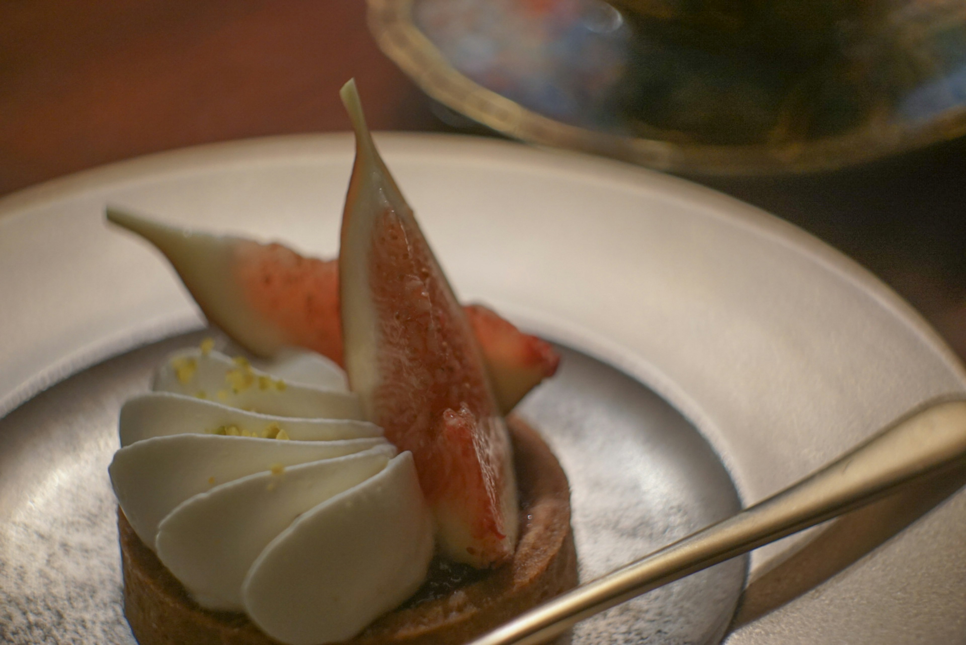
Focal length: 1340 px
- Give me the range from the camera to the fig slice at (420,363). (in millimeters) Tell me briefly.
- The camera is 176 millimeters from the fig slice at (420,363).
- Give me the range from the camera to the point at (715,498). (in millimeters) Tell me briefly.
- The camera is 194 millimeters from the point at (715,498).
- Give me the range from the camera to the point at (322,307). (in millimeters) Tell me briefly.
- The camera is 196 millimeters from the point at (322,307).
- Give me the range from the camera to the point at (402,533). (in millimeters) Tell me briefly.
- The camera is 164 millimeters from the point at (402,533).
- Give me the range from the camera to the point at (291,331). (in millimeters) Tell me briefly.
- The camera is 196 millimeters from the point at (291,331).
